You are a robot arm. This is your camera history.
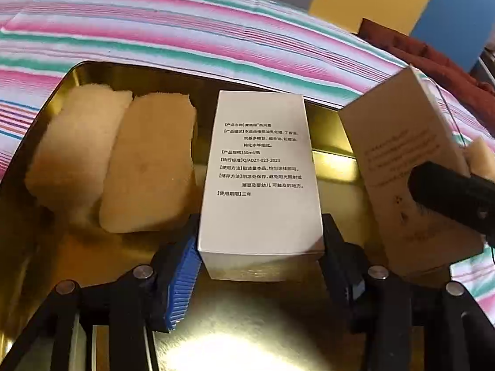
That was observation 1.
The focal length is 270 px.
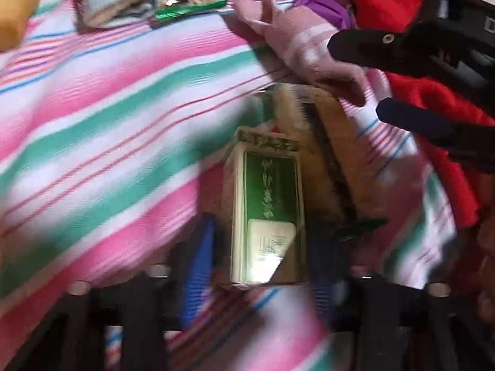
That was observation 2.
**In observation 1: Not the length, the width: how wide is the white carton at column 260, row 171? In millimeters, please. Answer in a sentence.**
In reality, the white carton at column 260, row 171 is 49 mm wide.

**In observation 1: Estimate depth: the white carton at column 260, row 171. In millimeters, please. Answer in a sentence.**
The white carton at column 260, row 171 is at a depth of 120 mm.

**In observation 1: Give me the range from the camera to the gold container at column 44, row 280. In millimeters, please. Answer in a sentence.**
The distance between the lens and the gold container at column 44, row 280 is 112 mm.

